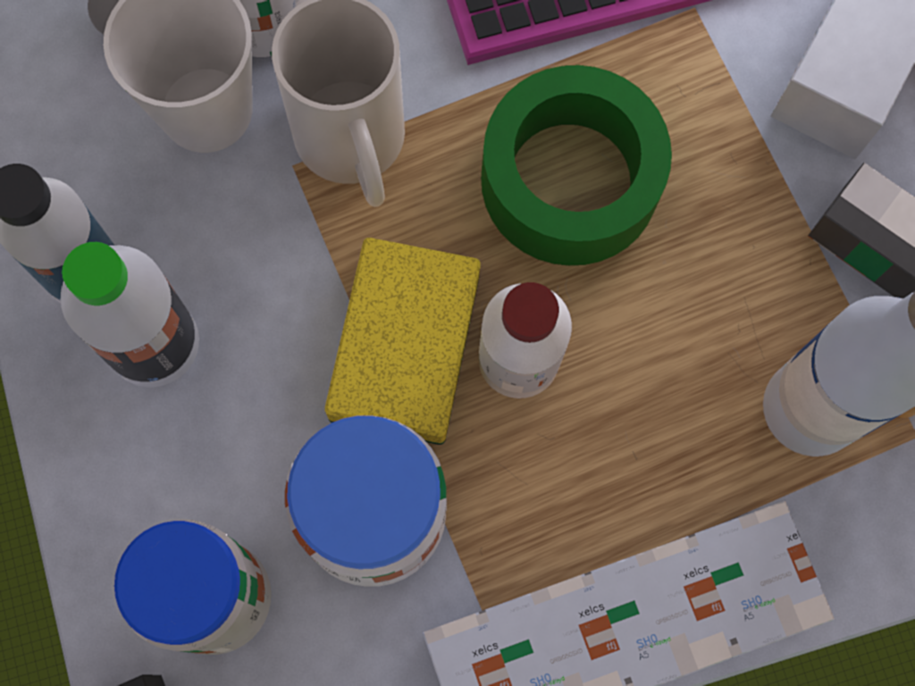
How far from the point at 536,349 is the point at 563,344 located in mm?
19

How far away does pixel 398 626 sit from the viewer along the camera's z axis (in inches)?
30.49

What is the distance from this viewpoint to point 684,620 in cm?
71.1

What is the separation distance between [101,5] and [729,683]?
1.137 metres

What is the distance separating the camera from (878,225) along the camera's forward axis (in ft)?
2.613

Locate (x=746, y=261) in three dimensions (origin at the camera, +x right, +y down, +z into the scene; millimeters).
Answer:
(180, -51, 831)

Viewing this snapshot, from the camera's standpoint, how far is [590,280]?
0.827 metres

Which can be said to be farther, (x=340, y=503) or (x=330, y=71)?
(x=330, y=71)

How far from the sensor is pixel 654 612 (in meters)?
0.711

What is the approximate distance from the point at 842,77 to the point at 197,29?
0.391m

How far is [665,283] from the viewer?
0.827 m

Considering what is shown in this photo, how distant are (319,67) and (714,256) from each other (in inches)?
10.67

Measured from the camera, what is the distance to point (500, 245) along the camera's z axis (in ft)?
2.729

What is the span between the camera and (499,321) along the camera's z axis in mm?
723

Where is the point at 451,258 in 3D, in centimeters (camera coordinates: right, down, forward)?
(-0.3, -5.0, 79.7)

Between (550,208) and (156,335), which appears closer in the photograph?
(156,335)

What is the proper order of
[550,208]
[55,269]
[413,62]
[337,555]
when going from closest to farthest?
[337,555] < [55,269] < [550,208] < [413,62]
